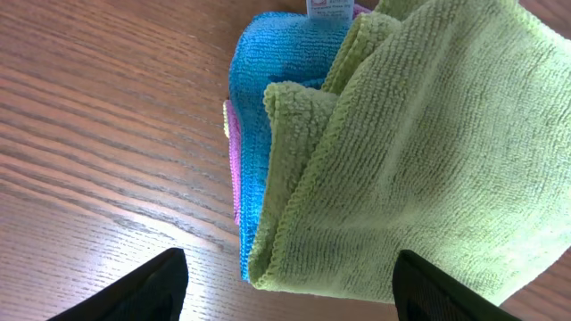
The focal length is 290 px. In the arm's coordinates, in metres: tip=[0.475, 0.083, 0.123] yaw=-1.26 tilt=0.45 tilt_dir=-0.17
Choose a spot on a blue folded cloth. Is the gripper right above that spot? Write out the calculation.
Blue folded cloth: at (251, 114)
Spot straight below the gripper: (275, 245)
Error right in the image: about -0.006 m
Error up in the image: about 0.052 m
Image right, in the arm's axes = (cos(yaw), sin(yaw)) = (cos(-1.26), sin(-1.26)) = (0.306, -0.952)
Image up, in the arm's axes = (-sin(yaw), cos(yaw)) = (0.952, 0.306)
Move = error right * image right + error up * image up = -0.006 * (0.306, -0.952) + 0.052 * (0.952, 0.306) = (0.048, 0.022) m
New position = tip + move = (0.475, 0.083) + (0.048, 0.022) = (0.523, 0.105) m
Distance to move = sqrt(0.048^2 + 0.022^2) = 0.053 m
Lined up (within 0.02 m)? 0.053 >= 0.02, so no
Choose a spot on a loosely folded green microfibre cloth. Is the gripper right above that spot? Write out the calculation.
Loosely folded green microfibre cloth: at (428, 160)
Spot straight below the gripper: (275, 245)
Error right in the image: about 0.056 m
Error up in the image: about 0.034 m
Image right, in the arm's axes = (cos(yaw), sin(yaw)) = (cos(-1.26), sin(-1.26)) = (0.306, -0.952)
Image up, in the arm's axes = (-sin(yaw), cos(yaw)) = (0.952, 0.306)
Move = error right * image right + error up * image up = 0.056 * (0.306, -0.952) + 0.034 * (0.952, 0.306) = (0.050, -0.043) m
New position = tip + move = (0.475, 0.083) + (0.050, -0.043) = (0.525, 0.040) m
Distance to move = sqrt(0.050^2 + (-0.043)^2) = 0.066 m
Lined up (within 0.02 m)? 0.066 >= 0.02, so no
